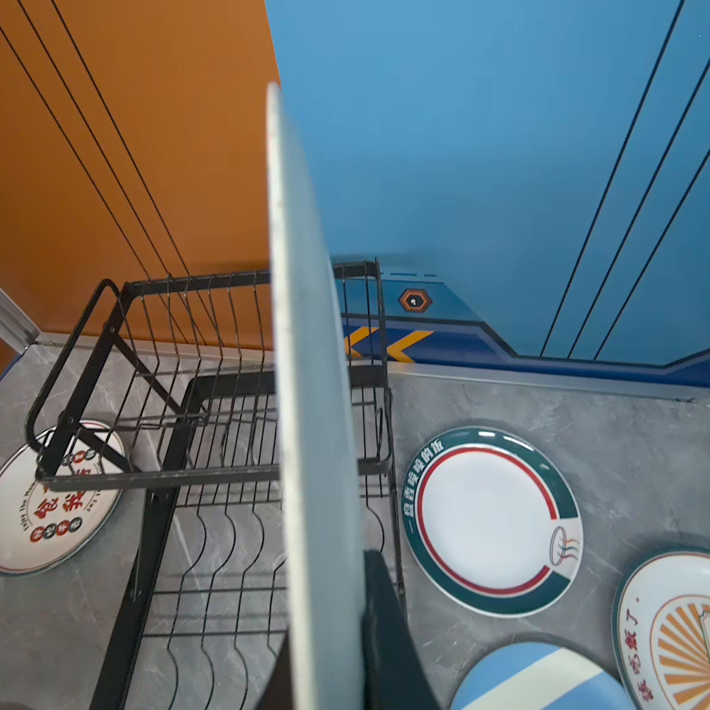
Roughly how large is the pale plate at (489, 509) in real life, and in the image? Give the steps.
Physical size ≈ 19.6 cm
Edge pixels: (432, 581), (550, 463)
Apparent size = √((550 - 432)² + (581 - 463)²) = 167 px
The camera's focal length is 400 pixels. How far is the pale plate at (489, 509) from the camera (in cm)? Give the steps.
Depth = focal length · physical size / apparent size = 400 · 19.6 / 167 = 46.9 cm
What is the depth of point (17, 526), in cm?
52.9
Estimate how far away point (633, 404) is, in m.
0.546
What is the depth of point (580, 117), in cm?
35.9
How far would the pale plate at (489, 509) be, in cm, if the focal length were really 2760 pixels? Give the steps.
Depth = focal length · physical size / apparent size = 2760 · 19.6 / 167 = 323.9 cm
